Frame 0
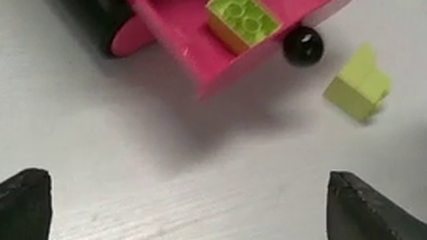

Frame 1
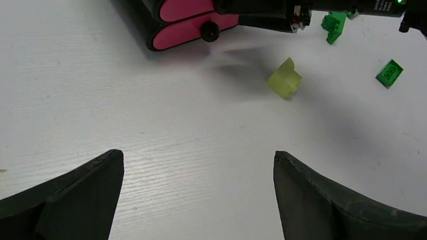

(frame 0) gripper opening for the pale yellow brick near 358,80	1.7 inches.
